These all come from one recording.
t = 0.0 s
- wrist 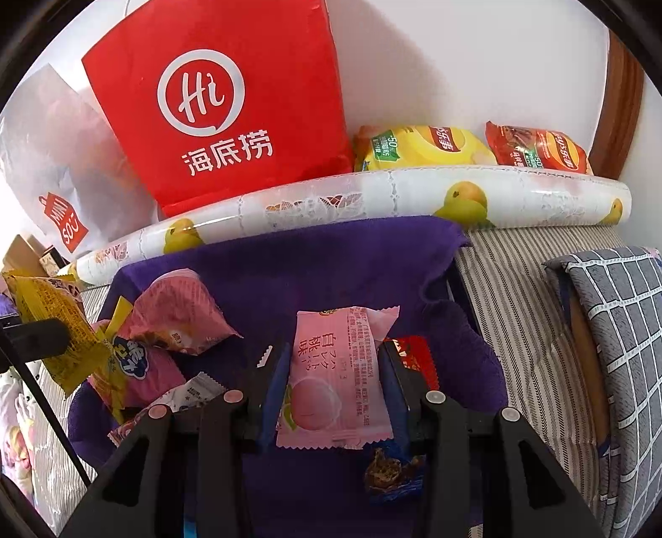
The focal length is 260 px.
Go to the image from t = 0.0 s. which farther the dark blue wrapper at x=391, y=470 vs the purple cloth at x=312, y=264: The purple cloth.
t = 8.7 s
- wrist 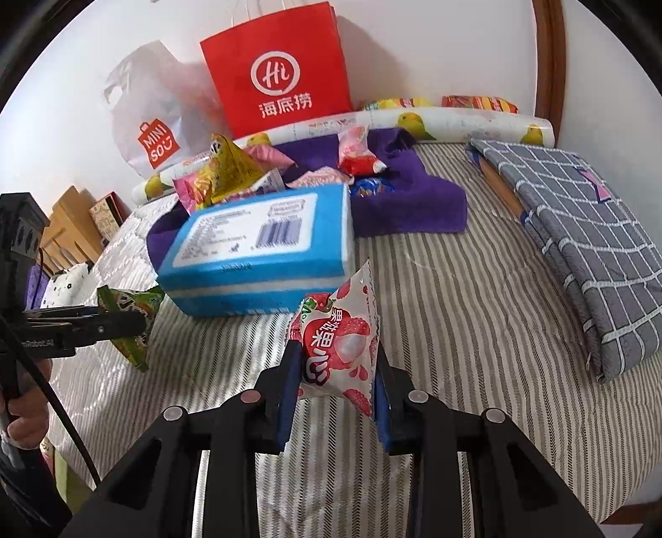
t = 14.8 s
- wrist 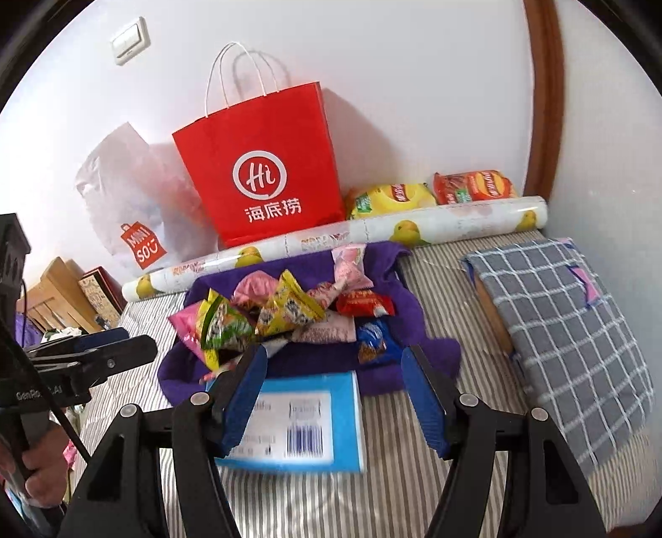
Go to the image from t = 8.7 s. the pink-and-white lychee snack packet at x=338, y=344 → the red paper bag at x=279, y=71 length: 44 centimetres.
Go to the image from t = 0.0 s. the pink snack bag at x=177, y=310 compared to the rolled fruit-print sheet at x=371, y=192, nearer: The pink snack bag.
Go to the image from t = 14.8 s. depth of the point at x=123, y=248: 41 centimetres.
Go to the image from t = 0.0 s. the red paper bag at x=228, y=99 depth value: 17 centimetres.
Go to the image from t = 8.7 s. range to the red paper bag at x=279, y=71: 33 centimetres.
